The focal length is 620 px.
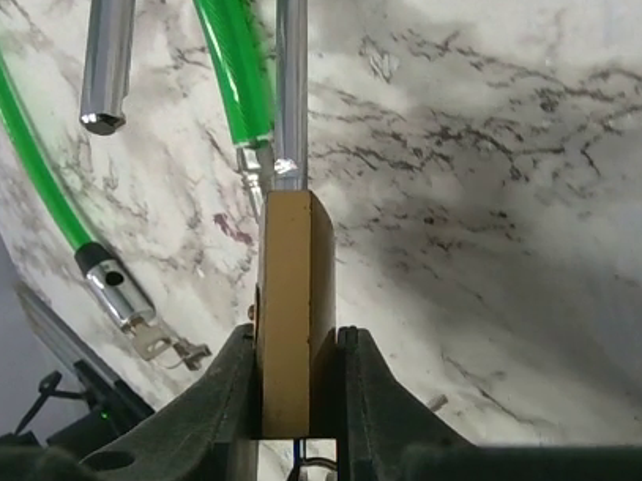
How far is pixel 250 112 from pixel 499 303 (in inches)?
3.29

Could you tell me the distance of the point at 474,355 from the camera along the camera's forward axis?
15.7 cm

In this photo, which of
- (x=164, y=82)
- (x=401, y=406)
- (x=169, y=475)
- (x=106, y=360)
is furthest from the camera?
(x=106, y=360)

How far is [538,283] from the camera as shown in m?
0.131

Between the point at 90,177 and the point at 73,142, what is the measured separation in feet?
0.068

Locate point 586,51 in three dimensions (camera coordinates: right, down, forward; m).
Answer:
(0.044, -0.032, 0.103)

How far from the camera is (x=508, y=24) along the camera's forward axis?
0.112 metres

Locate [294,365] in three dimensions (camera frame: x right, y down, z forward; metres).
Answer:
(-0.005, 0.022, 0.107)

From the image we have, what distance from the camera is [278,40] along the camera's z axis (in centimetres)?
13.6

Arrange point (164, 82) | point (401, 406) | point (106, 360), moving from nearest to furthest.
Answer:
point (401, 406)
point (164, 82)
point (106, 360)

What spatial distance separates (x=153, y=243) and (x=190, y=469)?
0.251 m

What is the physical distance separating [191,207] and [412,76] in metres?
0.141

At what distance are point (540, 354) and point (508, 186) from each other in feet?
0.134

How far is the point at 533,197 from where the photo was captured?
0.123m

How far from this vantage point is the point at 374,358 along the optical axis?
4.59 inches

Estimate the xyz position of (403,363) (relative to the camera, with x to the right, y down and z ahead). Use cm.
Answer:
(2.5, 3.7, 18.4)

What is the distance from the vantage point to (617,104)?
0.103 m

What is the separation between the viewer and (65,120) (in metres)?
0.332

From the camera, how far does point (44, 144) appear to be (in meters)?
0.380

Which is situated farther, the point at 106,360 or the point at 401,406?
the point at 106,360

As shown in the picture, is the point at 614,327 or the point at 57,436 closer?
the point at 614,327

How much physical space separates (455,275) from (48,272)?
0.497 m

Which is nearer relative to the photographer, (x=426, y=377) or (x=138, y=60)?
(x=426, y=377)
